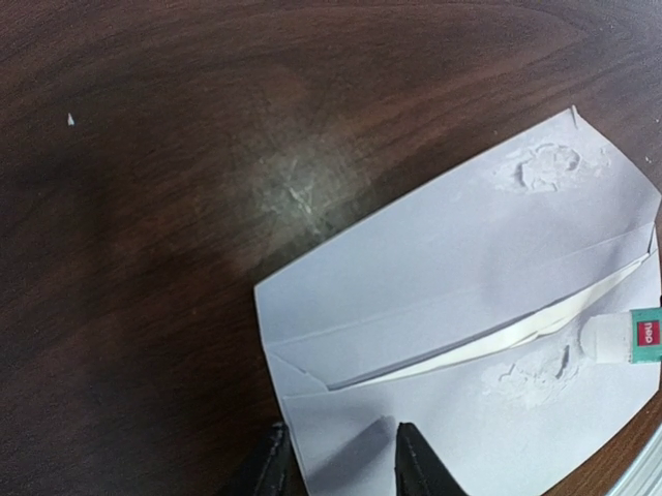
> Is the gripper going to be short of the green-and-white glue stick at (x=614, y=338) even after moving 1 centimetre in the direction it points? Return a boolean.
true
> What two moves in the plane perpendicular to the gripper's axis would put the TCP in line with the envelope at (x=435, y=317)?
2.9 centimetres to the right, 2.5 centimetres up
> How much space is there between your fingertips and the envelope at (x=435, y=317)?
4.8 centimetres
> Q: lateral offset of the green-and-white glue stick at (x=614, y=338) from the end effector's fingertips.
11.0 centimetres to the right
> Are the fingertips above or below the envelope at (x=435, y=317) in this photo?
below
